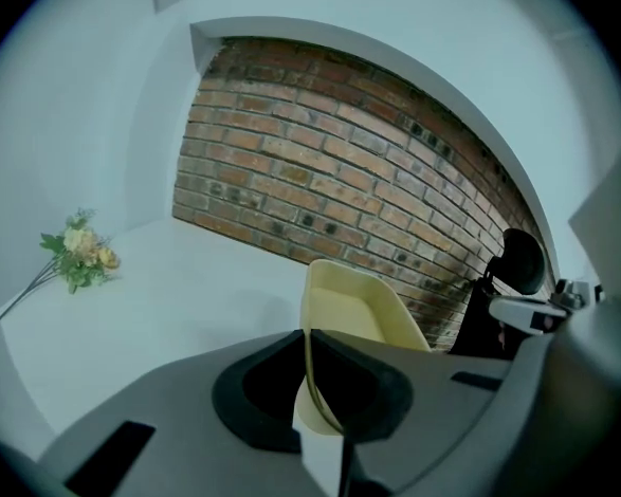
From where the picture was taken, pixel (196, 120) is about 37.3 cm away.
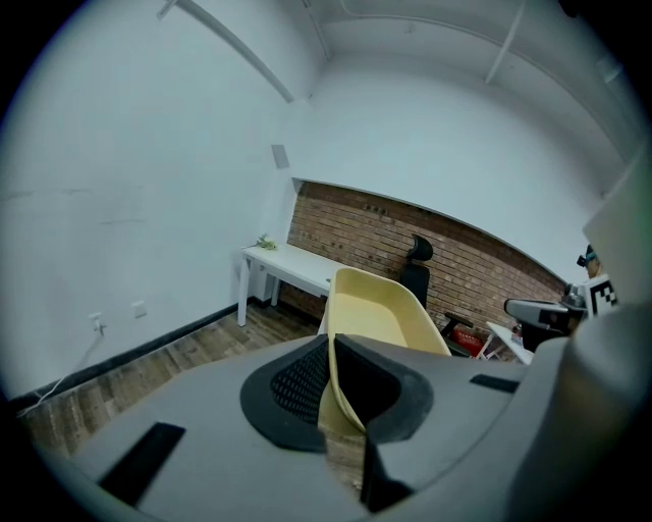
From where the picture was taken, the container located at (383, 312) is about 18.8 cm away.
